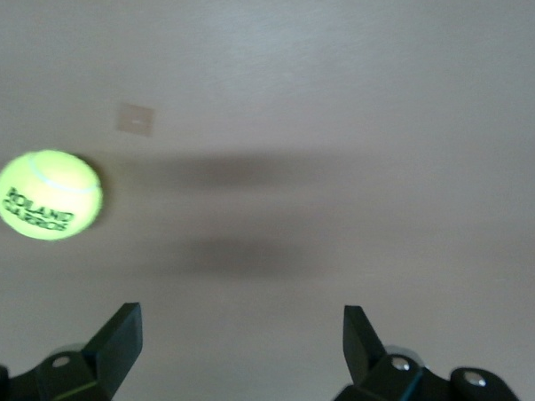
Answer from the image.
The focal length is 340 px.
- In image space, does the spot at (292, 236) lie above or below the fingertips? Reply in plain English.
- The spot at (292, 236) appears above the fingertips in the shot.
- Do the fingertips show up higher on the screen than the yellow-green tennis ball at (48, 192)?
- No.
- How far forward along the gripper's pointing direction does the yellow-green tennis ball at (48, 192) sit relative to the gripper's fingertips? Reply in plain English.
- The approach-axis offset between the TCP and the yellow-green tennis ball at (48, 192) is 0.080 metres.
